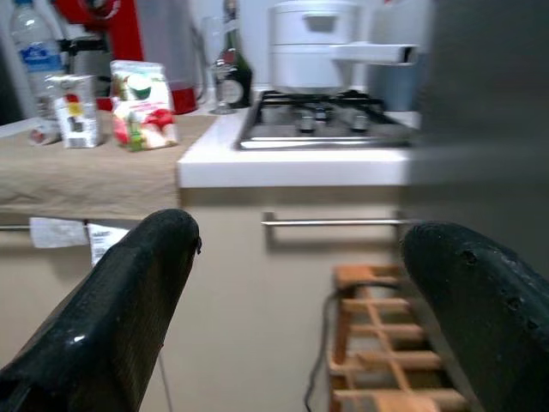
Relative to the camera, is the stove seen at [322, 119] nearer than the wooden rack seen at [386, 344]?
nope
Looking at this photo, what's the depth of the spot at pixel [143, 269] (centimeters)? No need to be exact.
I'd say 7cm.
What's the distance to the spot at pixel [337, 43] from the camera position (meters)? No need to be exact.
0.65m, roughly.
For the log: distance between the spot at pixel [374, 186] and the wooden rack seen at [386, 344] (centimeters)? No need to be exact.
Looks like 19cm.
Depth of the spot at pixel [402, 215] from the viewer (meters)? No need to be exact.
The depth is 0.45m.
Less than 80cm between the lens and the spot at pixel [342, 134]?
yep
